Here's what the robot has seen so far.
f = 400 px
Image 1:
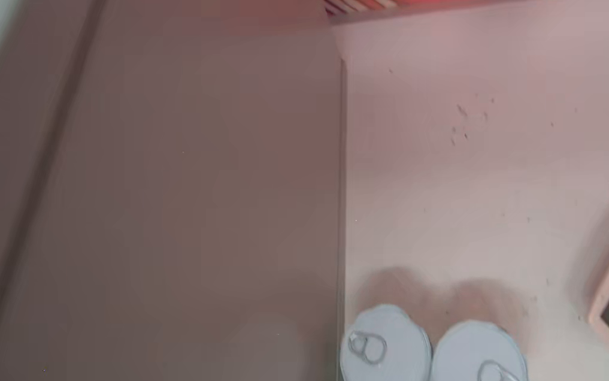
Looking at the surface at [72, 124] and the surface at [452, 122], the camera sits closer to the surface at [72, 124].
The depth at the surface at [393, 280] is 0.404 metres.
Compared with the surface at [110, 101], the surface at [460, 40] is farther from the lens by 0.348 metres.
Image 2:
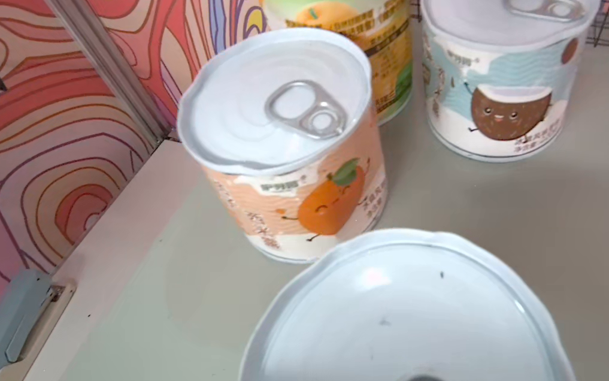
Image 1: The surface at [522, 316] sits 0.349 metres from the camera.
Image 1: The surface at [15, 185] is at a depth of 0.110 metres.
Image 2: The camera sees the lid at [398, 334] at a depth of 0.087 metres.
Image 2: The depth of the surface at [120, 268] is 0.681 metres.
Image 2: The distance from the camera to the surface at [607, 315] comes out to 0.136 metres.
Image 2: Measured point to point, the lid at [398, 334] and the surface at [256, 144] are 0.086 metres apart.
